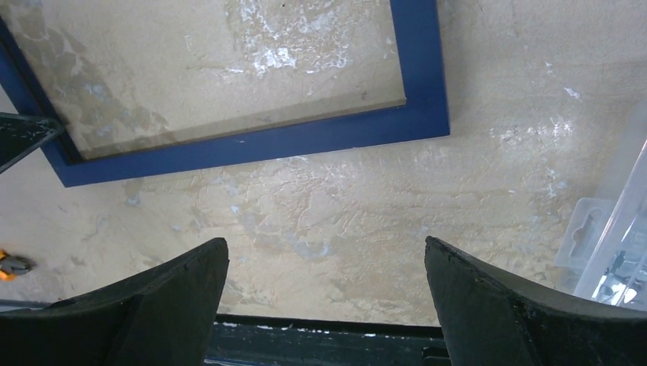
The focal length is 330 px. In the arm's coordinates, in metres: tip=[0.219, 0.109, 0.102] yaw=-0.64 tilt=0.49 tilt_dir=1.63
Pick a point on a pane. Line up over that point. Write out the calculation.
Pane: at (162, 72)
Going straight down, the gripper lands at: (368, 172)
Gap right in the image ≈ -0.154 m
Gap up in the image ≈ 0.059 m
Image right, in the arm's axes = (cos(yaw), sin(yaw)) = (cos(-0.64), sin(-0.64)) = (0.802, -0.597)
Image up, in the arm's axes = (-sin(yaw), cos(yaw)) = (0.597, 0.802)
Move = gap right * image right + gap up * image up = -0.154 * (0.802, -0.597) + 0.059 * (0.597, 0.802) = (-0.088, 0.139) m
Goal = tip + move = (0.219, 0.109) + (-0.088, 0.139) = (0.131, 0.248) m
Length of the move = sqrt((-0.088)^2 + 0.139^2) = 0.165 m
Lined up already (within 0.02 m)? 0.165 >= 0.02, so no
